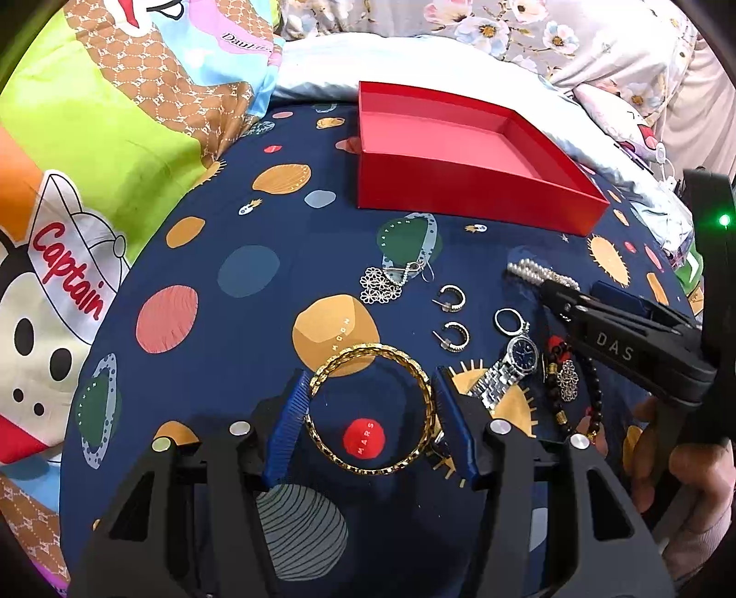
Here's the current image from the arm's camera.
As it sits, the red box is 2.0in tall.
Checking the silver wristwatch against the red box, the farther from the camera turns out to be the red box.
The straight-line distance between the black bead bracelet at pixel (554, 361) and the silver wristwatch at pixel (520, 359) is 1.1in.
